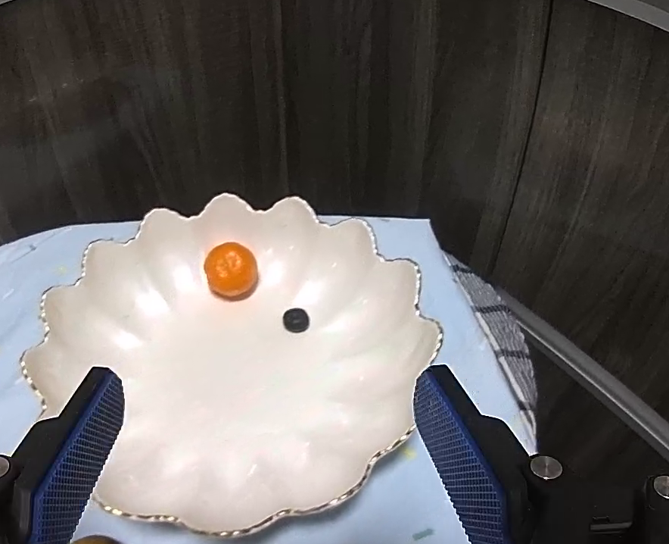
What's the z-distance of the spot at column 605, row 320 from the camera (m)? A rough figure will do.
0.39 m from the camera.
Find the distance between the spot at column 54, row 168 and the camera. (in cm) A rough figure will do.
Approximately 49 cm.
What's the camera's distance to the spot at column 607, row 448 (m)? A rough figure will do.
Approximately 0.43 m.
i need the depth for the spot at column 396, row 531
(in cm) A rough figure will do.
Estimated at 26 cm.
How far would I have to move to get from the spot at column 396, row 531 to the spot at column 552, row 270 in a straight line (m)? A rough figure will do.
Best guess: 0.28 m.
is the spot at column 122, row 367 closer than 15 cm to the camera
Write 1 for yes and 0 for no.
0
